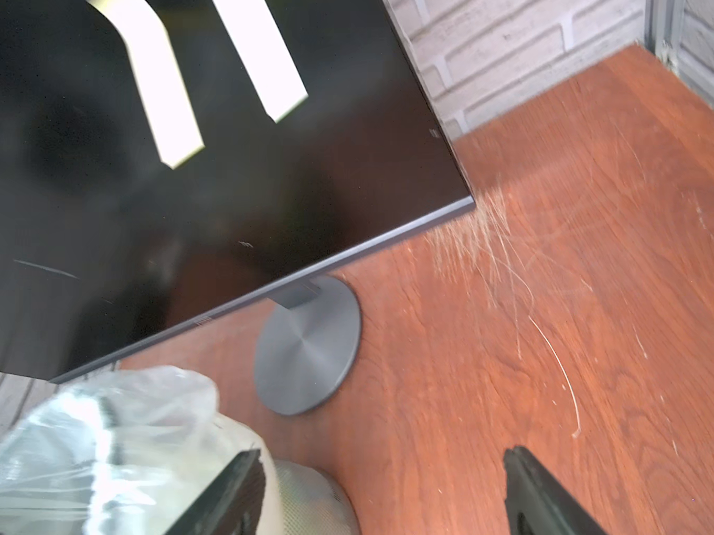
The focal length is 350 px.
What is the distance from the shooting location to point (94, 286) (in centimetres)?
33.7

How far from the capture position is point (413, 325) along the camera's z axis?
1.454ft

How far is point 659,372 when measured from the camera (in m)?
0.286

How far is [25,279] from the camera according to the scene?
325 millimetres

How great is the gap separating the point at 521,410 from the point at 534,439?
2.6cm

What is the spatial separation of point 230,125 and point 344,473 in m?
0.360

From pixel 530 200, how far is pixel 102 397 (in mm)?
457

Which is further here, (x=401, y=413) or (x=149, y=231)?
(x=401, y=413)

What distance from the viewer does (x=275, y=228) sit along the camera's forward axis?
284 mm

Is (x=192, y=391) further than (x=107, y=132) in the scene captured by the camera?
Yes

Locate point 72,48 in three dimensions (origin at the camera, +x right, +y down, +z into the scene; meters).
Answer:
(-0.135, -0.098, 0.181)

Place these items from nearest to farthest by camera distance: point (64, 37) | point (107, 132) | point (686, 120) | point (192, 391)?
1. point (64, 37)
2. point (107, 132)
3. point (192, 391)
4. point (686, 120)

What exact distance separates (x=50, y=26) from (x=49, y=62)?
0.75 inches

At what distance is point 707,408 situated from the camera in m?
0.259

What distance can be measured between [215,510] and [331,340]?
0.426m

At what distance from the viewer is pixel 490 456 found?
331 mm

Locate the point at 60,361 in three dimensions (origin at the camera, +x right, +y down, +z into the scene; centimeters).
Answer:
(-36.3, 10.8, 46.5)

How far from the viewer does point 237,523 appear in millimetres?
74

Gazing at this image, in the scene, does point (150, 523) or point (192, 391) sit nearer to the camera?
point (150, 523)

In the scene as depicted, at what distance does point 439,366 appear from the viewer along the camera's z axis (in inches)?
15.70

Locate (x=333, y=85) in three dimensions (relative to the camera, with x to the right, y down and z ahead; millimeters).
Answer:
(-12, -92, 194)

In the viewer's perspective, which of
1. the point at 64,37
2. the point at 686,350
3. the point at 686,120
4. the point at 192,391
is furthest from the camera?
the point at 686,120

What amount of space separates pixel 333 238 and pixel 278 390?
0.969 feet
